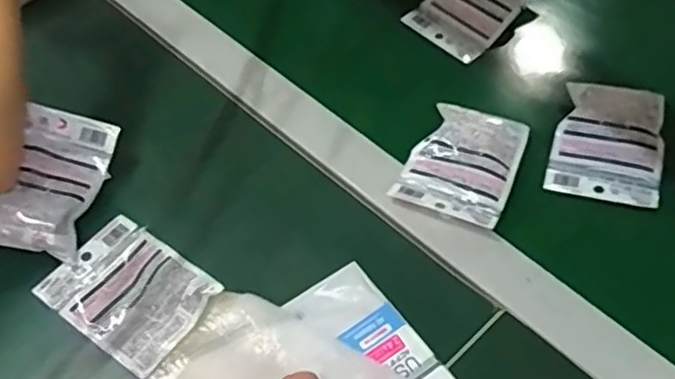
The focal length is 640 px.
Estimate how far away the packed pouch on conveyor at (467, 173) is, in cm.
58.7
